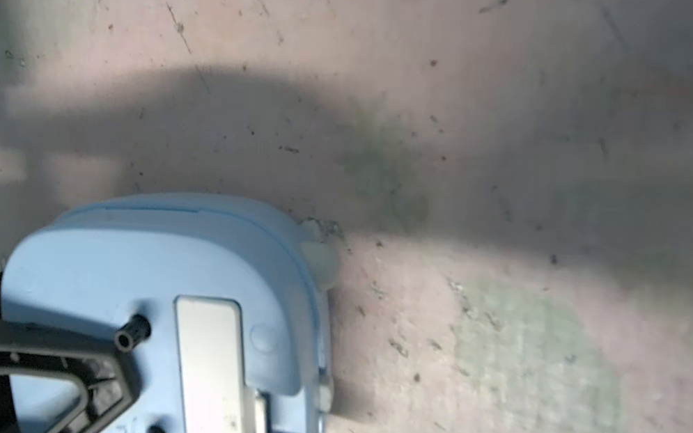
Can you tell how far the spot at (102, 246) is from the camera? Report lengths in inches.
The camera is 4.3 in from the spot at (102, 246).
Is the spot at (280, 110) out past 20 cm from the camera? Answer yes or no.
No.
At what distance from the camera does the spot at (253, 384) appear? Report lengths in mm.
Around 111 mm.
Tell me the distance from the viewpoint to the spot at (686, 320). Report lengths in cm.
Close to 12.2 cm.
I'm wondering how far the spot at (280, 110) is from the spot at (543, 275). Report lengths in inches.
Looks like 3.0 in.
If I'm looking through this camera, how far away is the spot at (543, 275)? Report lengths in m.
Maybe 0.128 m.
